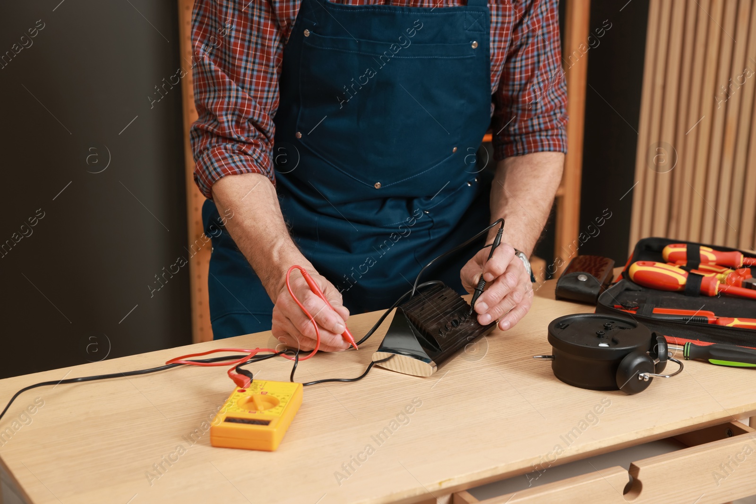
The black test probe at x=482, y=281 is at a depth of 111 centimetres.
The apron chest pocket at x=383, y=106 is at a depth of 128 centimetres.
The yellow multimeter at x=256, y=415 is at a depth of 88 centimetres.
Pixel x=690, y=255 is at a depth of 126 centimetres.
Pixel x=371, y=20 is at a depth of 125 centimetres.
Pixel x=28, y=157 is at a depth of 174 centimetres.
